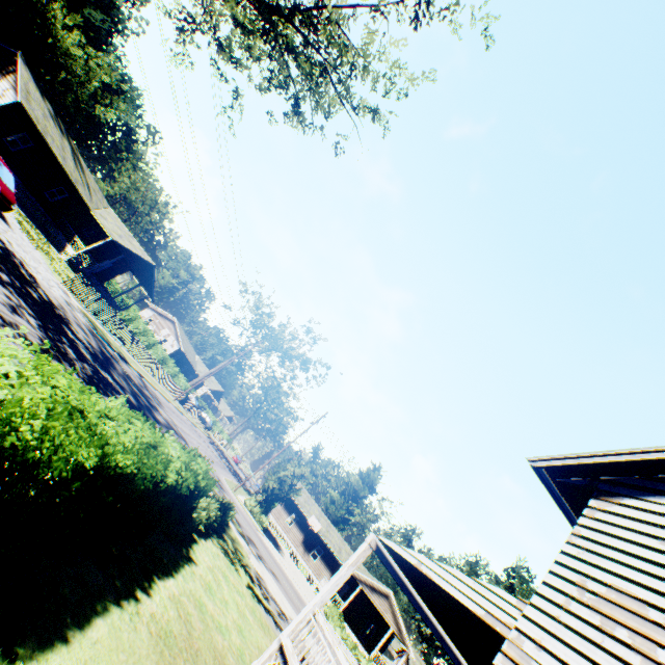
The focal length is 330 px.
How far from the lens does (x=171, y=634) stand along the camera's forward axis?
6129 mm

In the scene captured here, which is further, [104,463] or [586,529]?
[586,529]

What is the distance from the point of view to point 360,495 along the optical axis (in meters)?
57.1

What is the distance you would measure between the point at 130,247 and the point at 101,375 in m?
24.7

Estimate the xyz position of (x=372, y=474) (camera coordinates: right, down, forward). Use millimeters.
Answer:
(6971, 24714, 57938)

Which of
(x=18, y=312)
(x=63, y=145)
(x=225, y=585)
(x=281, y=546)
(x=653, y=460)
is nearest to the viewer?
(x=653, y=460)

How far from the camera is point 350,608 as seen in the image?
132 feet

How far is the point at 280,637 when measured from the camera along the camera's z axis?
8.80 metres

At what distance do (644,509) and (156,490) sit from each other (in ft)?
29.1

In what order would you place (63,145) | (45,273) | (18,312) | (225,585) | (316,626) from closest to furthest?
(316,626)
(18,312)
(225,585)
(45,273)
(63,145)

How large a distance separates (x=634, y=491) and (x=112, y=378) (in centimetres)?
1900

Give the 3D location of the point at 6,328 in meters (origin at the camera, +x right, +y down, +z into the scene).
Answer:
(-2.75, -0.03, 2.81)

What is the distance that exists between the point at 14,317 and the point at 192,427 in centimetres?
3128

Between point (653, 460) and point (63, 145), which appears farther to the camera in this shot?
point (63, 145)

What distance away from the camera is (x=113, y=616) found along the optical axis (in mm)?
5012

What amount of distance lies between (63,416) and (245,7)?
21.7 metres

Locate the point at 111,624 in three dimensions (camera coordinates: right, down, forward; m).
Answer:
(-3.22, 4.27, 4.85)

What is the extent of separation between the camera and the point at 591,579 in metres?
5.68

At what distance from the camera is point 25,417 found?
2666 mm

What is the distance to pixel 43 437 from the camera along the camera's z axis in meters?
2.94

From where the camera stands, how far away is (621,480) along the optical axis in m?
6.88

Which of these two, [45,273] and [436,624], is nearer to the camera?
[436,624]

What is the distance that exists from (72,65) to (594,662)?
6986cm
